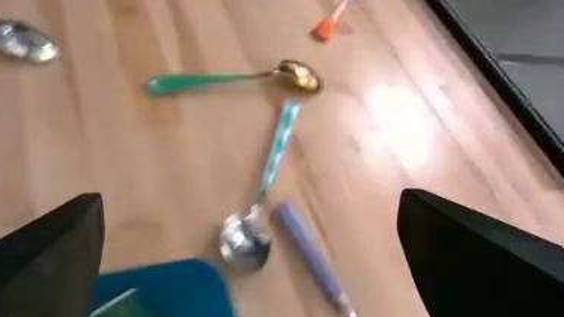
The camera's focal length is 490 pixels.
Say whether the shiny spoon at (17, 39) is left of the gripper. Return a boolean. True
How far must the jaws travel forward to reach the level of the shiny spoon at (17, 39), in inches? 12.9 inches
